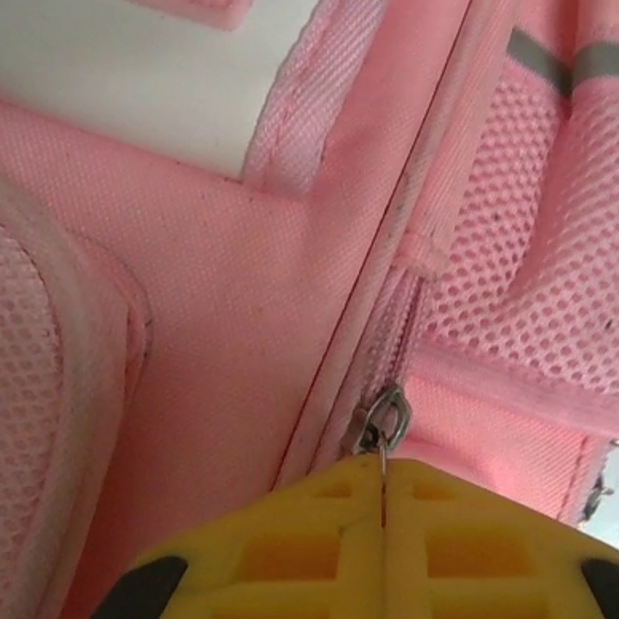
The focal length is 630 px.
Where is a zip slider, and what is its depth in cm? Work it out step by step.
Pixel: (380, 426)
Edges: (348, 451), (409, 402)
Size in pixels = √((409 − 348)² + (451 − 402)²) = 78 px
Actual size ≈ 1.4 cm
Distance = focal length × actual size ÷ size in pixels = 630 × 1.4 ÷ 78 = 11.3 cm
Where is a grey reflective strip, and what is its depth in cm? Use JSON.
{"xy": [603, 59], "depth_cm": 14.2}
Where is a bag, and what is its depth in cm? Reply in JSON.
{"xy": [256, 169], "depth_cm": 11.4}
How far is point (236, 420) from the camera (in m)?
0.11
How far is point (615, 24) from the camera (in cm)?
14.3
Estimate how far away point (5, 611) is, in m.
0.09
